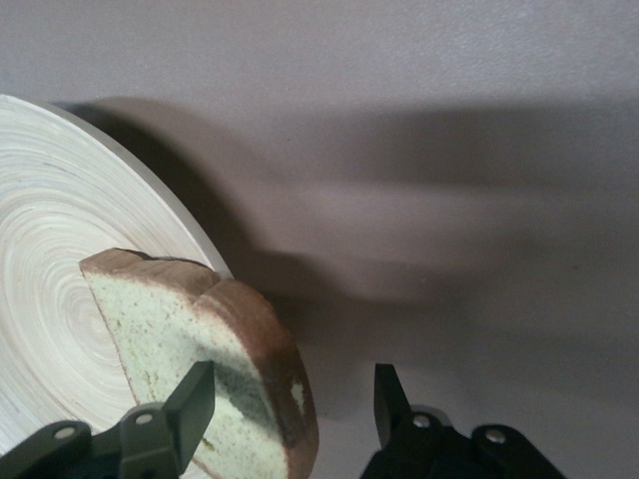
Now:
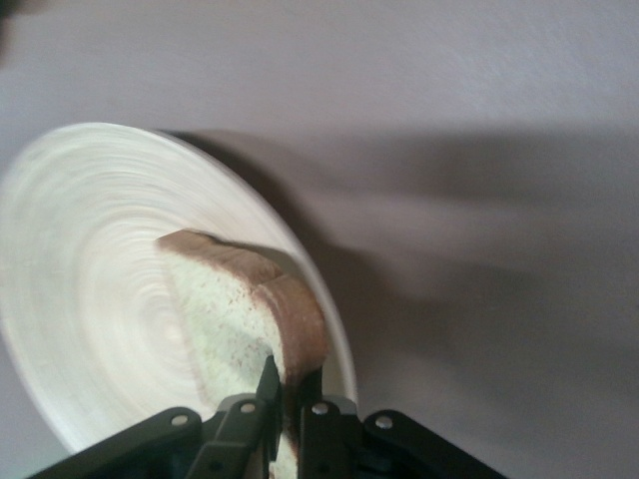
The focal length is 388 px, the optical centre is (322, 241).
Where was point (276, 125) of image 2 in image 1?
[179, 93]
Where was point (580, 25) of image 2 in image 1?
out of view
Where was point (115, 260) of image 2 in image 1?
[28, 250]
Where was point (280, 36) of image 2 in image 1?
out of view
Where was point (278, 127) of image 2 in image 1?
[181, 95]
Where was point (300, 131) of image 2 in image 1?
[204, 99]
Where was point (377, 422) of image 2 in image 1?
on the gripper
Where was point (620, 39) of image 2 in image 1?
out of view
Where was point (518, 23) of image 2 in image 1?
out of view
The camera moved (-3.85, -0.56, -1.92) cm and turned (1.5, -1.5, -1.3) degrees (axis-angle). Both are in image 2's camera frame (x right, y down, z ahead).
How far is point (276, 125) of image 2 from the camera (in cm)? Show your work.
Match in image 1: (179, 93)
Lens distortion: small
Without the rotation = (179, 93) rotated by (-1.5, 1.5, 1.3) degrees = (195, 103)
Disparity in x = 195 - 276 = -81 px
Pixels from centre = 195 - 322 = -127 px
Depth = (focal length × move right - pixels from centre × move ahead) / disparity = (388 × (-3.85) - (-127) × (-1.92)) / (-81) = (-1493.8 - 243.84) / (-81) = -1737.64 / (-81) = 21.5 cm
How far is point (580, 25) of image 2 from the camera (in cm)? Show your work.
Match in image 1: out of view, so can't triangulate
Depth by eye ≈ 15.0 cm
